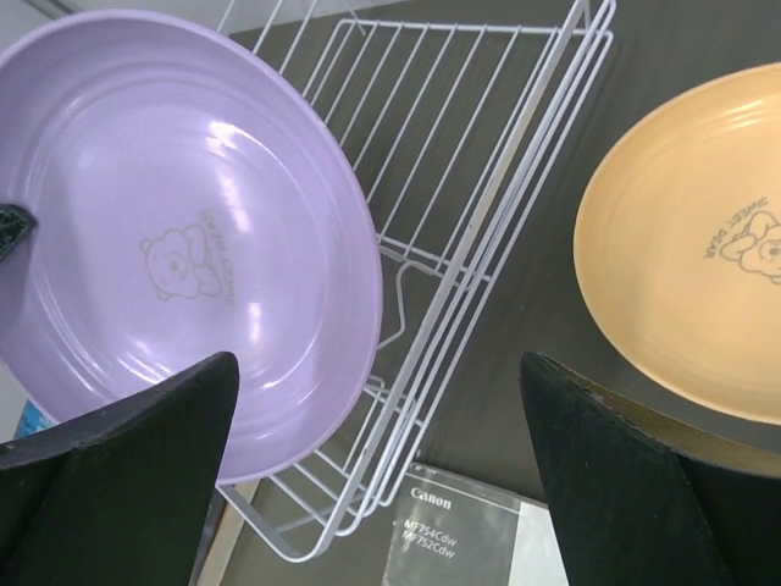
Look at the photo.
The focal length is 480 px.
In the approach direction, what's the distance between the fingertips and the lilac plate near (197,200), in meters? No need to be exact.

roughly 0.08 m

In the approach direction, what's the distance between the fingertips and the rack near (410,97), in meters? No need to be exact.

roughly 0.33 m

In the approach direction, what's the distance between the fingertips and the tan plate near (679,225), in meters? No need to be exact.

roughly 0.14 m

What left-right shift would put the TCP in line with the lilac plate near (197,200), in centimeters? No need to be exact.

8 cm left

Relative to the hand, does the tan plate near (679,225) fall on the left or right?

right

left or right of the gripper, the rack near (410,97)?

right

